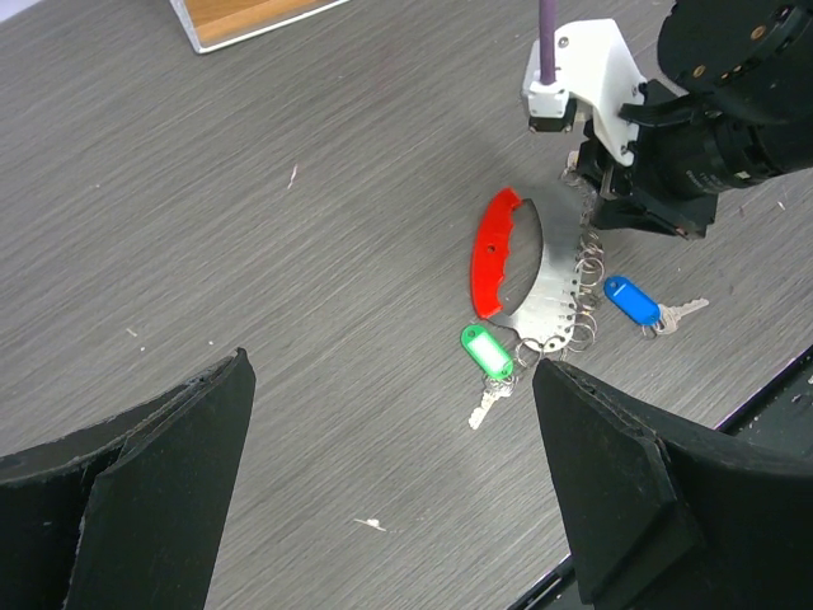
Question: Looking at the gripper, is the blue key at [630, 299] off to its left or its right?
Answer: Hmm, right.

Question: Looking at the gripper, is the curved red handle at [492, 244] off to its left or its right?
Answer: Hmm, right.

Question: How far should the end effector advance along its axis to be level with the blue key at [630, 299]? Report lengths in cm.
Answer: It's 17.5 centimetres.

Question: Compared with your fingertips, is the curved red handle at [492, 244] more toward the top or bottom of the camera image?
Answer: The curved red handle at [492, 244] is closer to the top edge than the fingertips.

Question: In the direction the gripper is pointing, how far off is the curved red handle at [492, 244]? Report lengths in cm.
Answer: About 21.9 centimetres, forward only.

